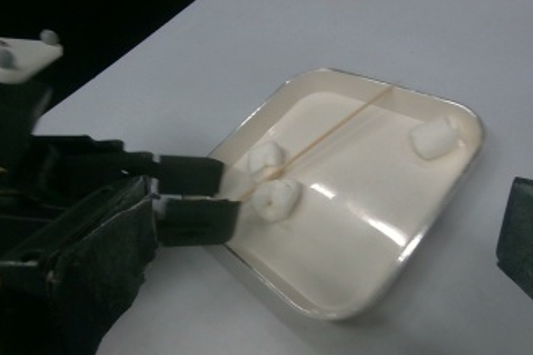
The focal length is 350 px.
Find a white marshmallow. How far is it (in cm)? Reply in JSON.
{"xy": [276, 193], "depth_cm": 21.7}
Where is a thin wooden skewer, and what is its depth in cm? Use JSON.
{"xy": [381, 93], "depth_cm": 24.1}
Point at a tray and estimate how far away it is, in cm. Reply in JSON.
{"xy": [326, 255], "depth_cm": 19.4}
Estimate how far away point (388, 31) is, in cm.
30.6
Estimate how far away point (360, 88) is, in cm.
25.3
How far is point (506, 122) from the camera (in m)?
0.211
